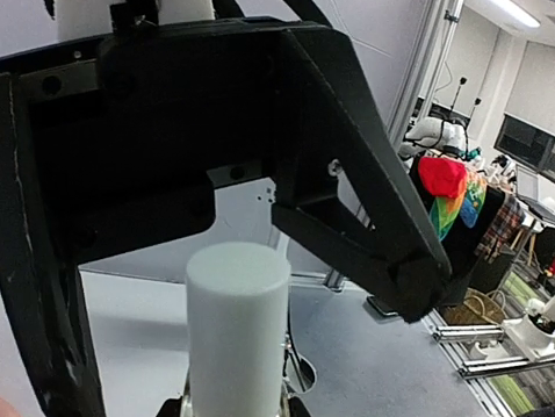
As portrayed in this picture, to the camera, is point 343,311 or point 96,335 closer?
point 96,335

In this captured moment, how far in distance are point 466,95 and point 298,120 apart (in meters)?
5.650

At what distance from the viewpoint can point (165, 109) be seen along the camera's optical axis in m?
0.106

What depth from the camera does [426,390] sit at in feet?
2.262

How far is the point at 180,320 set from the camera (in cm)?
68.9

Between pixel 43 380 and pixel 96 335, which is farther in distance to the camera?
pixel 96 335

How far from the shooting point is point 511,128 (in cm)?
490.1

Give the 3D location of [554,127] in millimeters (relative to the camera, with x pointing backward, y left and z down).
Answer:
(-4285, -3666, -1052)

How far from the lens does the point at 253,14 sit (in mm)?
587

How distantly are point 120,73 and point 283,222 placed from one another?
70 millimetres

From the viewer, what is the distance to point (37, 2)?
1.665ft

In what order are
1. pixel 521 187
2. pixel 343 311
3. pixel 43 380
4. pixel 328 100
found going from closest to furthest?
1. pixel 43 380
2. pixel 328 100
3. pixel 343 311
4. pixel 521 187

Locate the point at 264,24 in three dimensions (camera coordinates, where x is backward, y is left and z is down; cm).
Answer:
(-11.5, 0.3, -5.7)

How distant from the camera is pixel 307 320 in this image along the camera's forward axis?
31.42 inches

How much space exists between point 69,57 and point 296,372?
0.646 meters

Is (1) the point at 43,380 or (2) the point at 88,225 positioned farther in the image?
(2) the point at 88,225

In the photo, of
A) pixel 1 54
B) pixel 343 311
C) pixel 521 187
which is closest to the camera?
pixel 1 54

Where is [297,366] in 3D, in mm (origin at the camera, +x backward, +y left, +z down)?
(-660, -40, 277)

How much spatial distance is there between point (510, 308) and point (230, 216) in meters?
2.986

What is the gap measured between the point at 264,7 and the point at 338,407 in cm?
66.7

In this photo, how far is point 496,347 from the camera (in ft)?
2.904

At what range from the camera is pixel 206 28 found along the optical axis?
0.354 ft

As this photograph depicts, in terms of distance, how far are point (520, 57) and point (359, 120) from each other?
6146 millimetres
